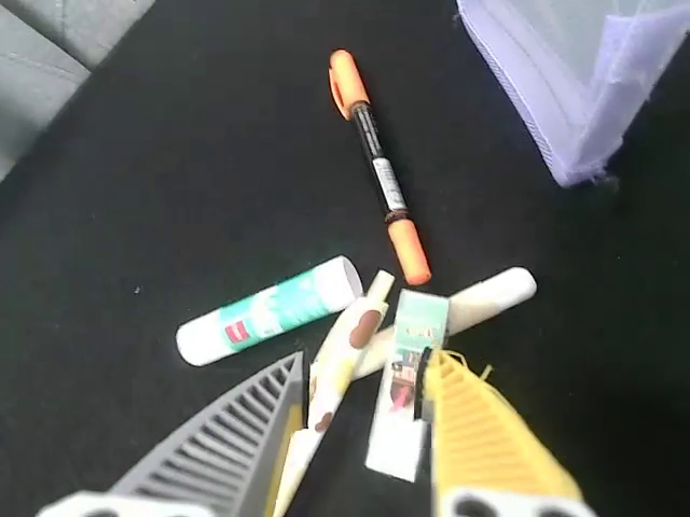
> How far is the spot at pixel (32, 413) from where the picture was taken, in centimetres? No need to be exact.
Roughly 28cm.
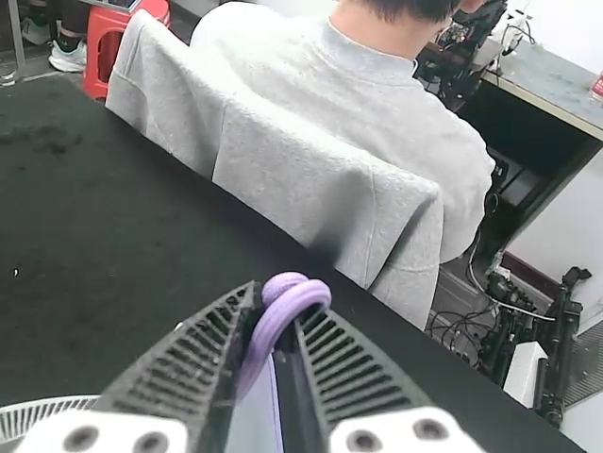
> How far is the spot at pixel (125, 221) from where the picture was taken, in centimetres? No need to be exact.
Roughly 51cm.
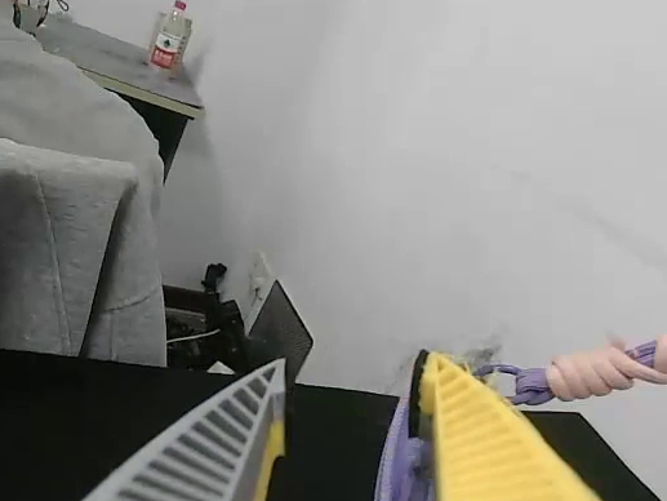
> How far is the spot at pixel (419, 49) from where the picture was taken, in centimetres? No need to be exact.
Roughly 124cm.
